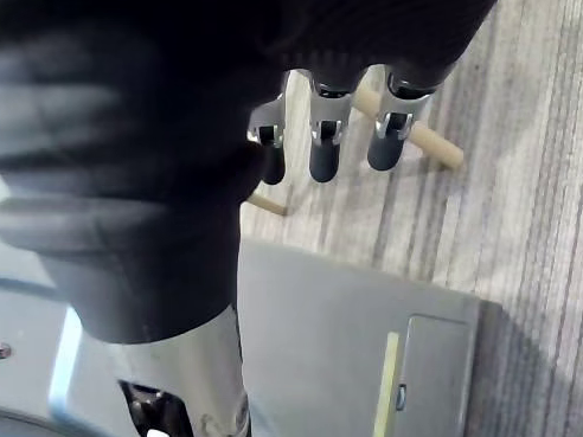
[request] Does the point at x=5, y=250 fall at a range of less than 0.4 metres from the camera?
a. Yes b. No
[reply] a. Yes
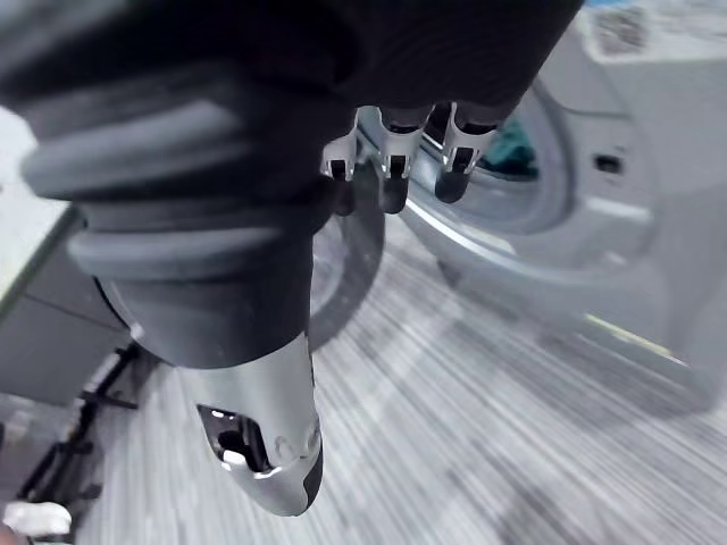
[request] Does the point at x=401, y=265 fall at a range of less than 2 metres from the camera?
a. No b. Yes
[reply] b. Yes
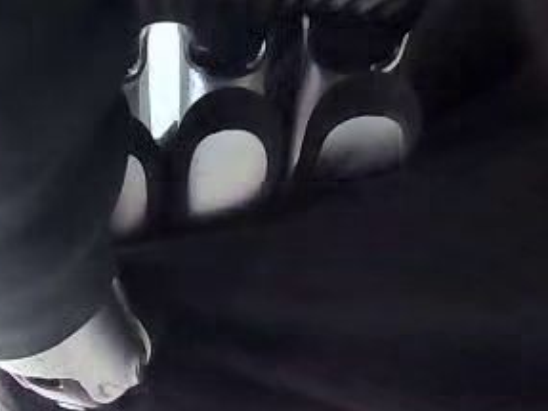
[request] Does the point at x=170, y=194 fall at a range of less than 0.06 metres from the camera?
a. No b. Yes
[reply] a. No
